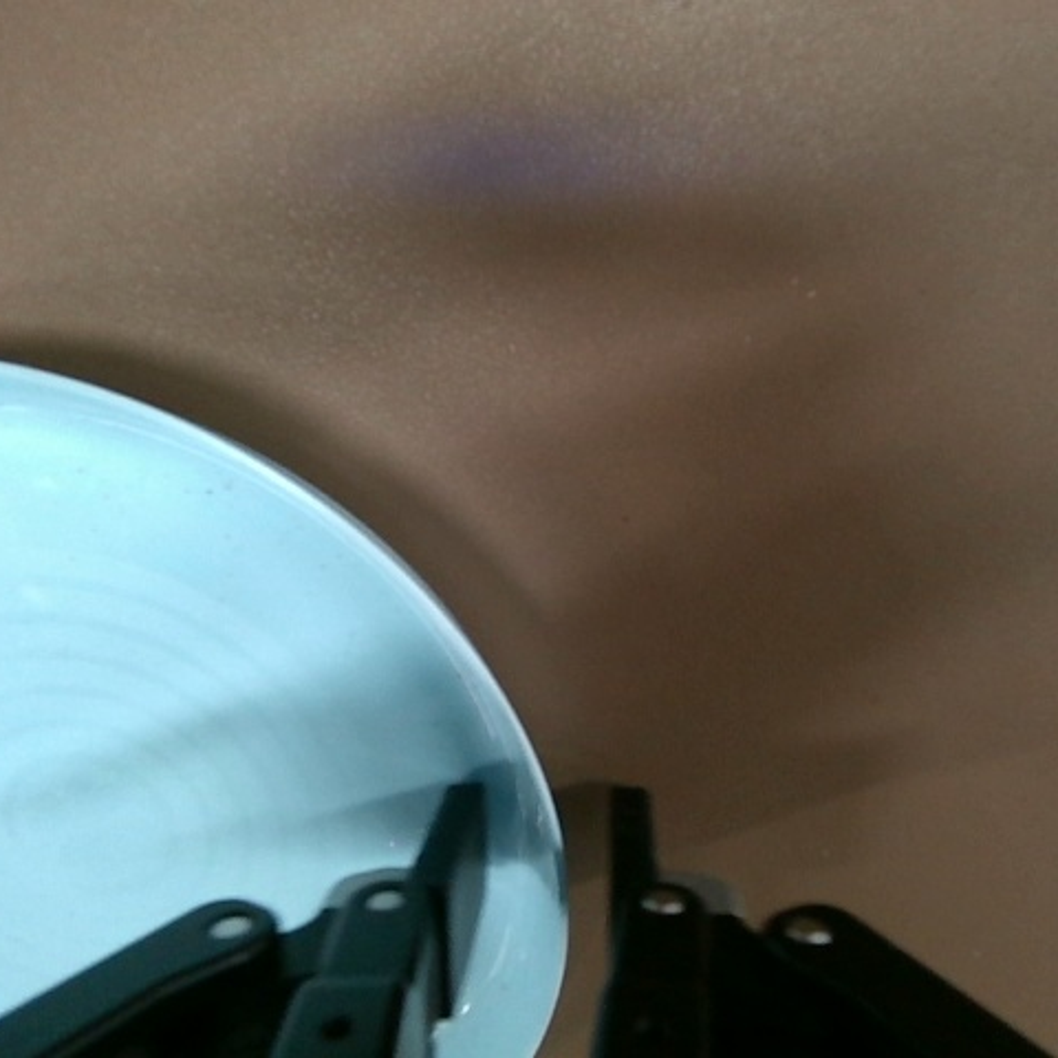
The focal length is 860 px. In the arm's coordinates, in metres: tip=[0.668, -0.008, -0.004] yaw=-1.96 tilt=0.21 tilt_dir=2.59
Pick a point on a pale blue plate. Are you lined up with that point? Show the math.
Pale blue plate: at (186, 693)
Where the gripper would land: (553, 842)
Offset right in the picture: about -0.060 m
Offset up in the picture: about 0.038 m
Picture right, in the arm's axes = (cos(yaw), sin(yaw)) = (cos(-1.96), sin(-1.96)) = (-0.379, -0.925)
Picture up, in the arm's axes = (-sin(yaw), cos(yaw)) = (0.925, -0.379)
Move = offset right * picture right + offset up * picture up = -0.060 * (-0.379, -0.925) + 0.038 * (0.925, -0.379) = (0.058, 0.041) m
Goal = tip + move = (0.668, -0.008) + (0.058, 0.041) = (0.726, 0.033) m
Distance to move = sqrt(0.058^2 + 0.041^2) = 0.071 m
Lined up (within 0.02 m)? 0.071 >= 0.02, so no
